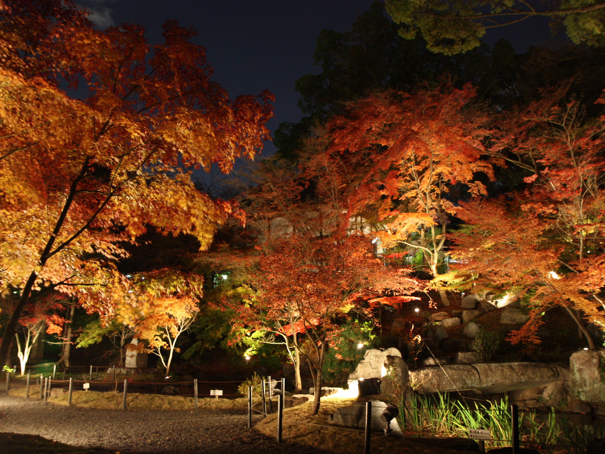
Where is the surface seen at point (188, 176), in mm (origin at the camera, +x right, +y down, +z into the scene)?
(-2082, -923, 6367)

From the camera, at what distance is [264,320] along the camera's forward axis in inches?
499

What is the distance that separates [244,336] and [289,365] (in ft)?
7.27

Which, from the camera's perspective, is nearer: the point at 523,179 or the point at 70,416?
the point at 70,416

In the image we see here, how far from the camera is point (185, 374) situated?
16268mm

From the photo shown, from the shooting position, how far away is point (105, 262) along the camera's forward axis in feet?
21.4

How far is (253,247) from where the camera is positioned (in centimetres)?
1737

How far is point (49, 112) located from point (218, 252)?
37.1 feet

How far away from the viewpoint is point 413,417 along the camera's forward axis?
6556mm

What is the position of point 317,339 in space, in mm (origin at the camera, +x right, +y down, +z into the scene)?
(438, 3333, 10559)

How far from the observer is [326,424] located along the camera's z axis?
727 centimetres

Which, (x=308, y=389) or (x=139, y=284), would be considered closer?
(x=139, y=284)

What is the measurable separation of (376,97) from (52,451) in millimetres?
14374

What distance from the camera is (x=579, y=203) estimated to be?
9643mm

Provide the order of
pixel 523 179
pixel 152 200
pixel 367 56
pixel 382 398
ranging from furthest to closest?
pixel 367 56 → pixel 523 179 → pixel 382 398 → pixel 152 200

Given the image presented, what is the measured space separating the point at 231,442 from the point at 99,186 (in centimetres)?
541

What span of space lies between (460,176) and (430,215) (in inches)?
76.9

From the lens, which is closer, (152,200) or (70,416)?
(152,200)

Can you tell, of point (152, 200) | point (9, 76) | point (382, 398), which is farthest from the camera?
point (382, 398)

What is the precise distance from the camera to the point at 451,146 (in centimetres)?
1317

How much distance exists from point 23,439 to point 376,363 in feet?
30.5

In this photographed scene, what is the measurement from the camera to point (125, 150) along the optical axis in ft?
19.0

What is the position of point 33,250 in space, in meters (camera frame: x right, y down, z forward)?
(-4.16, 0.37, 5.31)
